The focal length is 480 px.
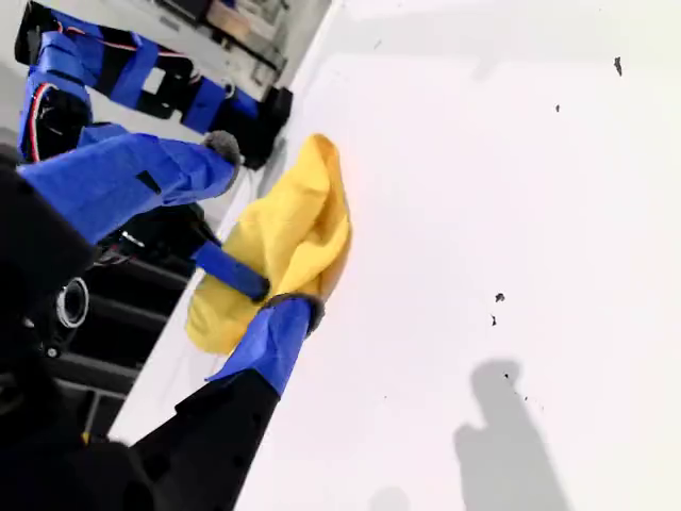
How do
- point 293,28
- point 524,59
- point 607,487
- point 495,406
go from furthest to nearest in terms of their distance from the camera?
point 293,28 → point 524,59 → point 495,406 → point 607,487

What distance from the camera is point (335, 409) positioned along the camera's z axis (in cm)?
22.6

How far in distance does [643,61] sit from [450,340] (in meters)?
0.111

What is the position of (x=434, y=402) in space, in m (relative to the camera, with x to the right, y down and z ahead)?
(0.033, 0.054, 0.174)

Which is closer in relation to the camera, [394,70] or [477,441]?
[477,441]

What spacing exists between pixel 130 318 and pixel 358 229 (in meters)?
1.119

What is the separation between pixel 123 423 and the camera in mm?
599

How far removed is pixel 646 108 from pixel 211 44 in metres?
3.069

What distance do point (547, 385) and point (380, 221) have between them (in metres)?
0.139

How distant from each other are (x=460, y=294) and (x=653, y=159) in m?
0.077

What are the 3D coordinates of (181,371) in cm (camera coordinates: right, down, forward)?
(-16.1, 11.5, 47.8)

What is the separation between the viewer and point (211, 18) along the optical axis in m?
2.779

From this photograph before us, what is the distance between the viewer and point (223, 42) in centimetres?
285.0

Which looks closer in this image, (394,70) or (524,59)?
(524,59)

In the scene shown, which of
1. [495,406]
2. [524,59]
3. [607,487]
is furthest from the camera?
[524,59]

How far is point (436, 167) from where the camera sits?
234 mm

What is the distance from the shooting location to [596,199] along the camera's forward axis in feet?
0.487

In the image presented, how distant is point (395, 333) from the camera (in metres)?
0.209

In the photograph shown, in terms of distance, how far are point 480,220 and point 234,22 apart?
3.062 meters

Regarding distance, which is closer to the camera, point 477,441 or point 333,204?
point 477,441

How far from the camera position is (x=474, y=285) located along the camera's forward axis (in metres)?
0.180

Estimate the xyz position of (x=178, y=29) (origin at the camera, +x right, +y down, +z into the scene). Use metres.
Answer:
(-0.936, -1.272, 2.726)

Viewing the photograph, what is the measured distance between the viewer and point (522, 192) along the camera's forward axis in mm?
176
